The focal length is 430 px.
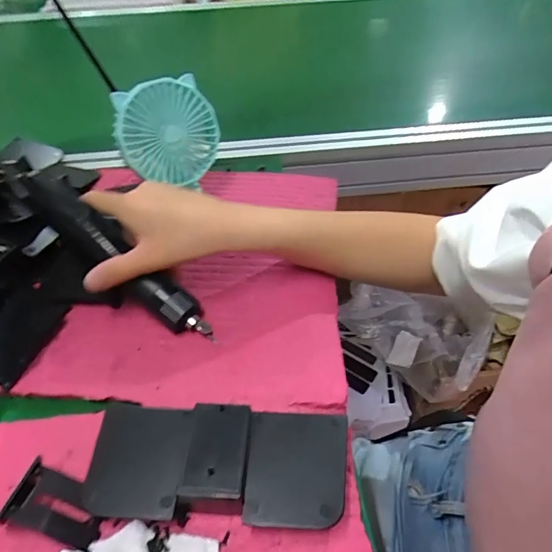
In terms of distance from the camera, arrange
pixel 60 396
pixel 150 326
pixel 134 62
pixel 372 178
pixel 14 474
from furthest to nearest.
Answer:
pixel 134 62 > pixel 372 178 > pixel 150 326 > pixel 60 396 > pixel 14 474

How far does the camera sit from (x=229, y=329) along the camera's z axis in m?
0.37

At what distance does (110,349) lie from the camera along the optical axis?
0.36 meters

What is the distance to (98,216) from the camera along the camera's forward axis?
1.228 ft

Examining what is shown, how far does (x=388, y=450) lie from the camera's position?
522 mm

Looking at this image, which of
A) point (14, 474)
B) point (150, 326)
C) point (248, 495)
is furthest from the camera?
point (150, 326)

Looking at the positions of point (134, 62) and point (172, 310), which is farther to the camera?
point (134, 62)

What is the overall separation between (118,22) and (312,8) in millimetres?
470

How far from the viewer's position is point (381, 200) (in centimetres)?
64.1

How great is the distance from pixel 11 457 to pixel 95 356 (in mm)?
90

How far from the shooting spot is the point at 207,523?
0.886 ft

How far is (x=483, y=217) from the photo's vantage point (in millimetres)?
346

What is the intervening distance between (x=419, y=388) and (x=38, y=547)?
79.4cm

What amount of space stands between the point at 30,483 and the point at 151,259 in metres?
0.17

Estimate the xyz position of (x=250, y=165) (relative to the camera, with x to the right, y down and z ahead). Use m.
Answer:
(-0.034, -0.145, 0.566)

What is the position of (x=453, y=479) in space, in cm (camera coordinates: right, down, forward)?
(17.0, 19.4, 41.3)

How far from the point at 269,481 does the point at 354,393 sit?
805 mm

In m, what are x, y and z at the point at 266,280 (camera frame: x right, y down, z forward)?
(-0.009, 0.004, 0.405)

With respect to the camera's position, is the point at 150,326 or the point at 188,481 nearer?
the point at 188,481

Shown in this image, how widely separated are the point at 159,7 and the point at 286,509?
1052mm

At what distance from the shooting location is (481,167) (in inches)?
24.10

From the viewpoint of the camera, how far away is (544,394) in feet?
0.82

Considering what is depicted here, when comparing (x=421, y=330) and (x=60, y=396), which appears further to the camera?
(x=421, y=330)
